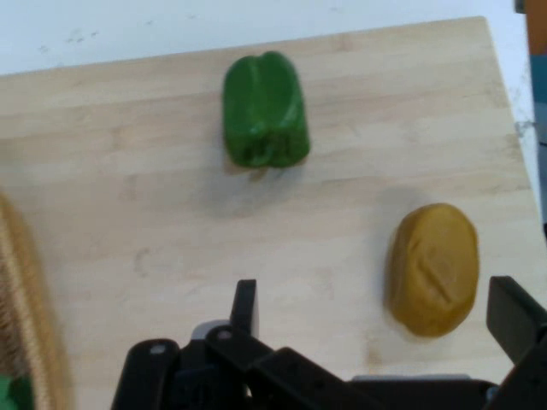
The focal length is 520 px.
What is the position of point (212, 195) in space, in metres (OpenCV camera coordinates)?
(-0.050, -0.008, 0.420)

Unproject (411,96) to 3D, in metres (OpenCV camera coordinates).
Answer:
(0.115, -0.090, 0.435)

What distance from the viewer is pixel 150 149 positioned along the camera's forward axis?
440mm

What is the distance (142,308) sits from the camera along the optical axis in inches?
15.48

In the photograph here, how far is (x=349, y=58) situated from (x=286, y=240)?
0.174 metres

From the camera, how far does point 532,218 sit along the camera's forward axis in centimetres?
38.8

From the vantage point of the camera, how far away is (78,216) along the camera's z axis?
42.5cm

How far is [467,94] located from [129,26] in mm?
317

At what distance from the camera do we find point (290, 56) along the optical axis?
1.517 feet

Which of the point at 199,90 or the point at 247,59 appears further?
the point at 199,90

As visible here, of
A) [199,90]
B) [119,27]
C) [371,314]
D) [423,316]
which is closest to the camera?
[423,316]

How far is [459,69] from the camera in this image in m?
0.440

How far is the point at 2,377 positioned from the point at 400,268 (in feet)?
0.863

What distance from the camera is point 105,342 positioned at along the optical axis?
0.387 metres

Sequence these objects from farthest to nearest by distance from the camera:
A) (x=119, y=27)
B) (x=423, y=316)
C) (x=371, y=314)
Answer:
(x=119, y=27) → (x=371, y=314) → (x=423, y=316)

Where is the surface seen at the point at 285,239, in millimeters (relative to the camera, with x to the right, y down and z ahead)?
(9, 28, 402)

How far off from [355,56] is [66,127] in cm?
26.0

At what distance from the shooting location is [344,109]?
17.23 inches

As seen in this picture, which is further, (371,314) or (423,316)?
(371,314)

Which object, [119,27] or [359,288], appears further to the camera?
[119,27]

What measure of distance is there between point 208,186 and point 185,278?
0.255 feet

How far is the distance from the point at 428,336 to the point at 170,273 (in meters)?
0.194

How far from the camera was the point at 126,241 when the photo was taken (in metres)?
0.413
